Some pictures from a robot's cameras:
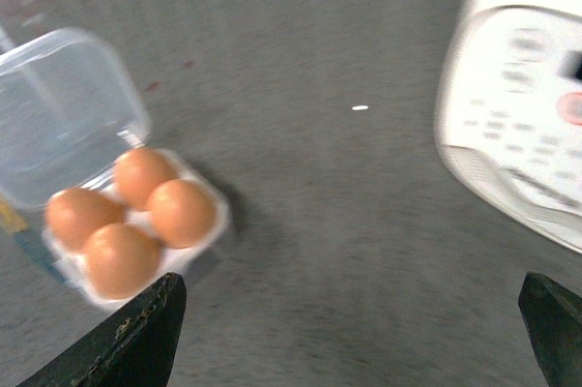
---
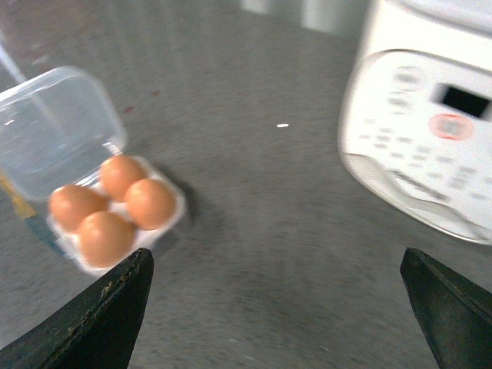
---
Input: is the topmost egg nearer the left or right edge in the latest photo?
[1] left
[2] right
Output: [1]
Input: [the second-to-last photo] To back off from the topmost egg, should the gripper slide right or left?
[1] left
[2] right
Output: [2]
